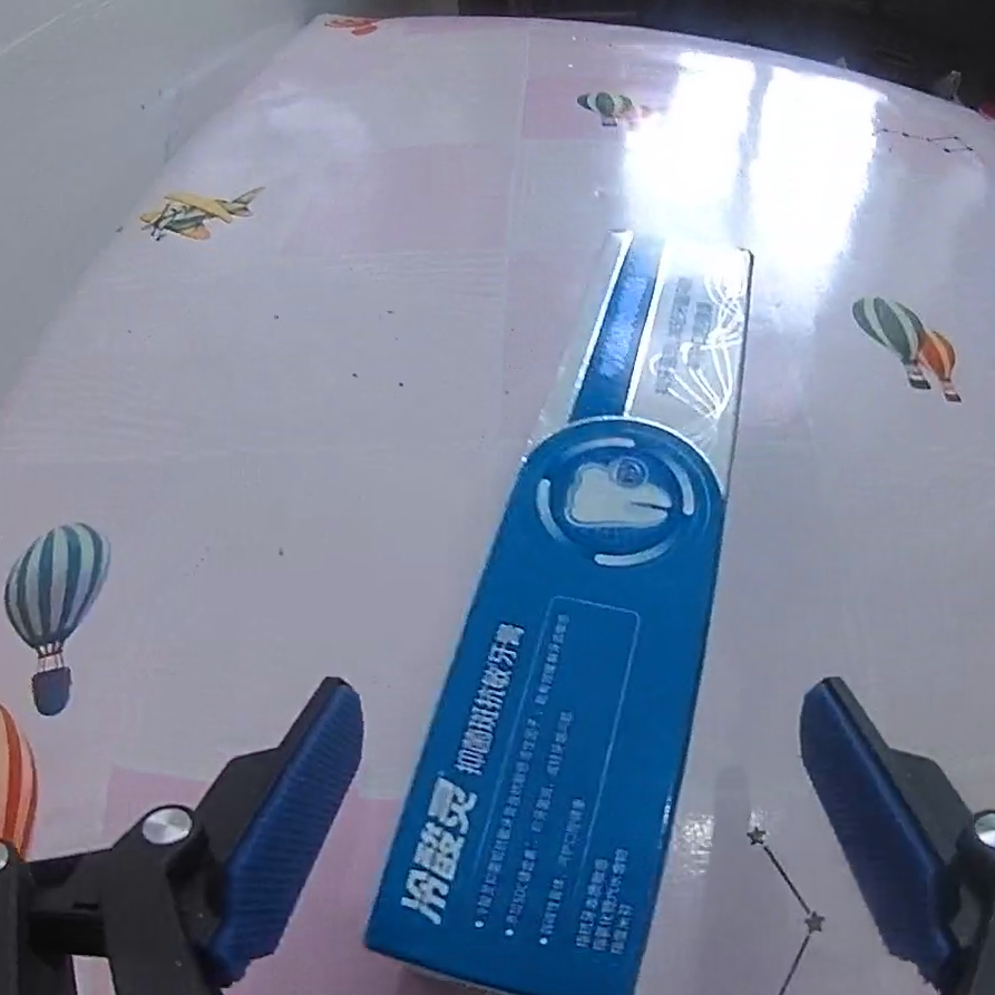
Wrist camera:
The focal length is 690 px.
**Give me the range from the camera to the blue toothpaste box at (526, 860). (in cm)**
The camera is 10.2 cm from the blue toothpaste box at (526, 860).

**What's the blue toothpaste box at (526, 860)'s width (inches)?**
Maybe 1.7 in.

